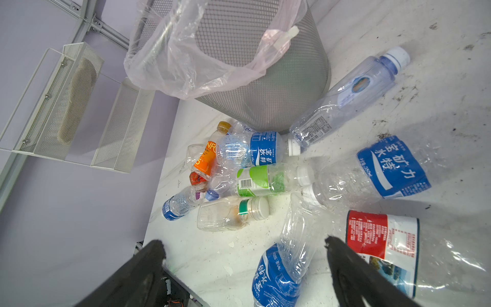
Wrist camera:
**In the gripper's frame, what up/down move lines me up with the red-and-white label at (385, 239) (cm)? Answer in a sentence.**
Go 8.4 cm down.

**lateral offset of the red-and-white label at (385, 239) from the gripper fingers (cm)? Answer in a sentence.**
That's 16.0 cm right.

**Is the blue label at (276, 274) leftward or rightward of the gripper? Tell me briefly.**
The blue label at (276, 274)? right.

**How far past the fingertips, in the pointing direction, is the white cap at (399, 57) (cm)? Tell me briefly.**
19.8 cm ahead.

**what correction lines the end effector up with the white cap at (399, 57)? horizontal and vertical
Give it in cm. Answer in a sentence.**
Shift 21.7 cm right and 8.5 cm up.

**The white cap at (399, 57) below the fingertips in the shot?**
No.

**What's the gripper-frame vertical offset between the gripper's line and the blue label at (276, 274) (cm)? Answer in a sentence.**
That's 17.4 cm down, gripper frame.

